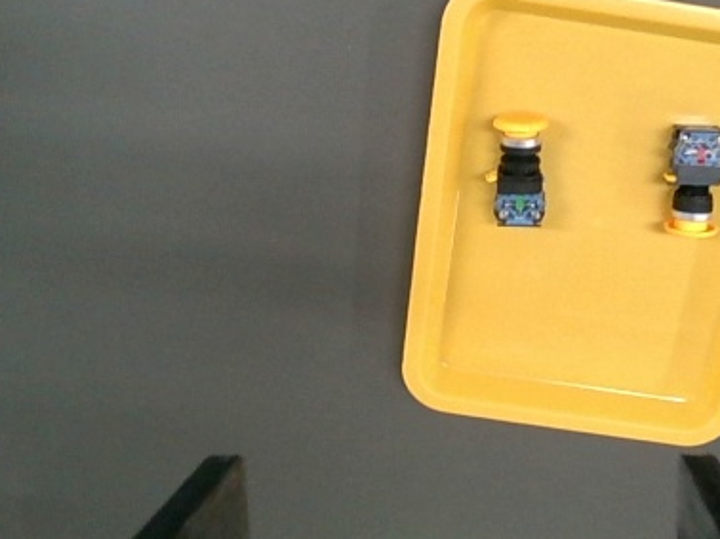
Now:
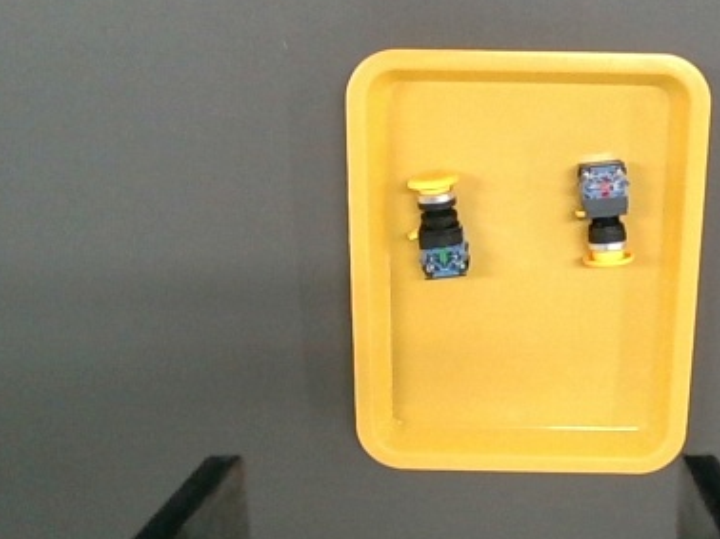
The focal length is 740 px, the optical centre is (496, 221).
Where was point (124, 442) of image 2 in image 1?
[156, 350]
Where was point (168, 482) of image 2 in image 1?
[197, 395]
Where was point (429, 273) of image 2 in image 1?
[502, 219]
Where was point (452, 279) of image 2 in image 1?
[525, 228]
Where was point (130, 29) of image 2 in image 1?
out of view
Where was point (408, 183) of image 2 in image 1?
[493, 122]
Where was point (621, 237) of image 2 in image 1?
[708, 208]
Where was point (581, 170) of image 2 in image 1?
[679, 132]
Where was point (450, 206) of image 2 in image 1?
[534, 153]
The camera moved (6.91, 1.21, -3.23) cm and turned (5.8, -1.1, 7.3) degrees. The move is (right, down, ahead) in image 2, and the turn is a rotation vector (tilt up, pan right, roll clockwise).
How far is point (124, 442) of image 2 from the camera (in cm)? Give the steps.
In image 1: (156, 350)
Lens distortion: small
With the camera's turn undone = (156, 350) rotated by (-5.8, 1.1, -7.3) degrees = (189, 470)
Shift in x = 189 - 124 = 65 px
Pixels from centre = 189 - 496 = -307 px
Depth = (focal length * move right - pixels from centre * move ahead) / shift = (740 * 6.91 - (-307) * (-3.23)) / 65 = (5113.4 - 991.61) / 65 = 4121.79 / 65 = 63.4 cm
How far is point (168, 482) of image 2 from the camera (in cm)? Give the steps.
In image 1: (197, 395)
Lens distortion: small
With the camera's turn undone = (197, 395) rotated by (-5.8, 1.1, -7.3) degrees = (234, 512)
Shift in x = 234 - 168 = 66 px
Pixels from centre = 234 - 496 = -262 px
Depth = (focal length * move right - pixels from centre * move ahead) / shift = (740 * 6.91 - (-262) * (-3.23)) / 66 = (5113.4 - 846.26) / 66 = 4267.14 / 66 = 64.7 cm
